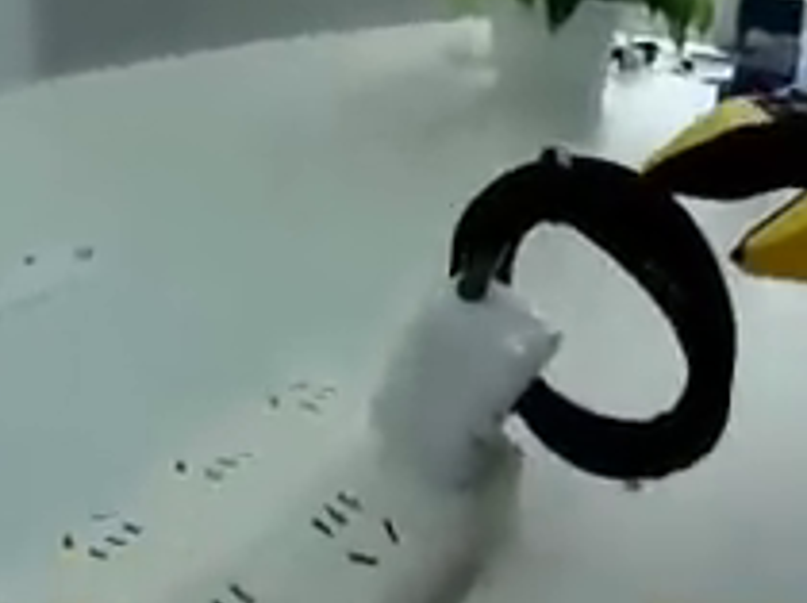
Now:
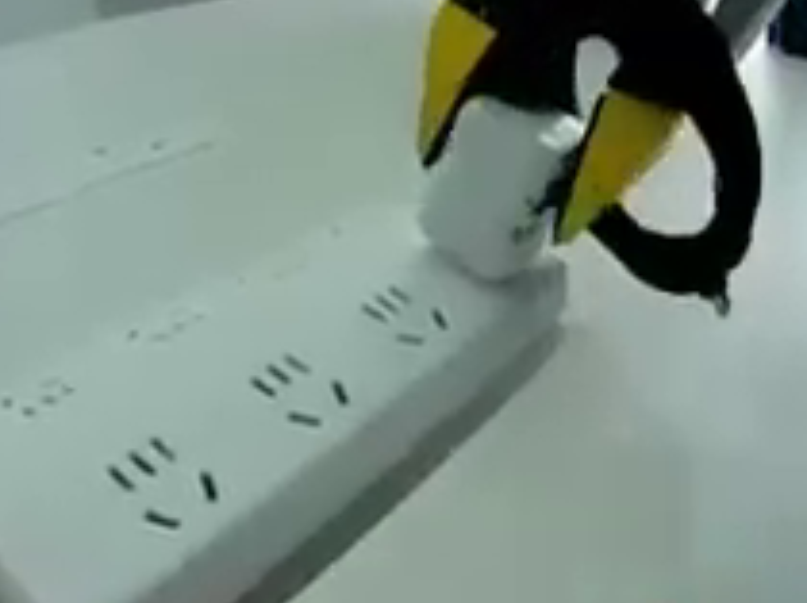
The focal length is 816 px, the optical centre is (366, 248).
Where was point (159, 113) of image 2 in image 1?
[93, 211]
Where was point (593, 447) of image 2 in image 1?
out of view
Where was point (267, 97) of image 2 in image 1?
[205, 196]
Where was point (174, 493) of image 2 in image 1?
out of view
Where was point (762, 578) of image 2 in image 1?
out of view
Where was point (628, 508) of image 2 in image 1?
out of view
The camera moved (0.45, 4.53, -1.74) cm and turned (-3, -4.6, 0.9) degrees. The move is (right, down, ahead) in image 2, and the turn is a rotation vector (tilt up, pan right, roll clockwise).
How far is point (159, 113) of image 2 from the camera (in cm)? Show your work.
Match in image 1: (93, 211)
Lens distortion: too large to triangulate
Depth by eye ≈ 55.6 cm
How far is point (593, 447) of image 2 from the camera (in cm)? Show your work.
Match in image 1: out of view, so can't triangulate
Depth by eye ≈ 21.9 cm
